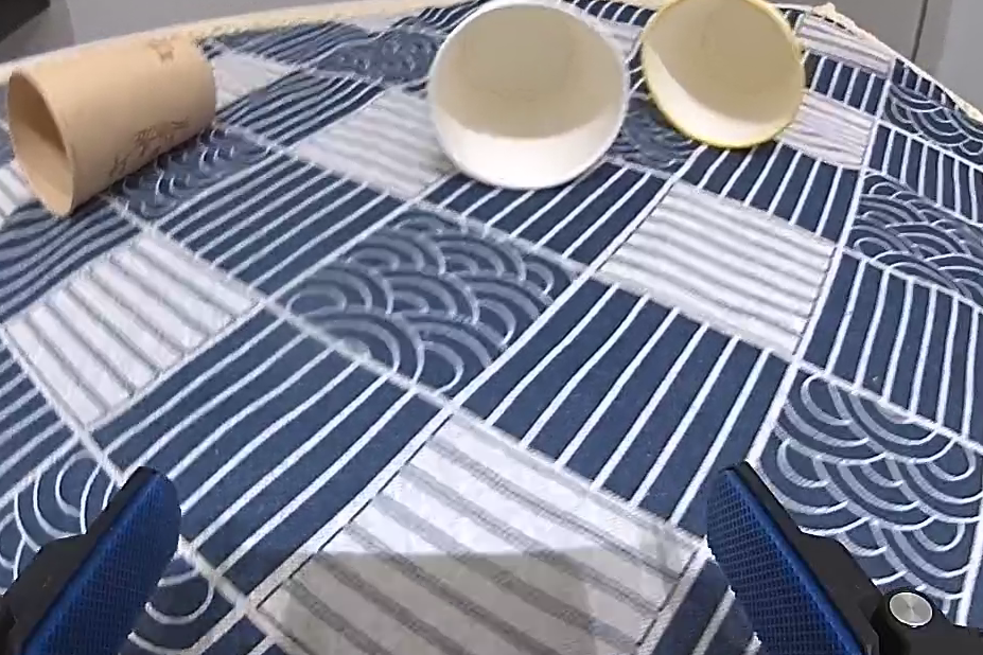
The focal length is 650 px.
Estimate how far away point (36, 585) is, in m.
0.070
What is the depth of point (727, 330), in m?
0.189
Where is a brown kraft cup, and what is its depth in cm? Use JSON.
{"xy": [108, 121], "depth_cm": 23.9}
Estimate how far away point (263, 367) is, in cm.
18.7
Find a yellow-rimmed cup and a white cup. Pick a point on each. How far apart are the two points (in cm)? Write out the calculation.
Yellow-rimmed cup: pixel (723, 78), depth ≈ 27.1 cm
White cup: pixel (527, 94), depth ≈ 25.2 cm
Offset across the image ≈ 9.9 cm
Depth offset = 27.1 − 25.2 = 1.9 cm
Total distance = √(offset across the image² + depth offset²) = √(9.9² + 1.9²) = 10.1 cm
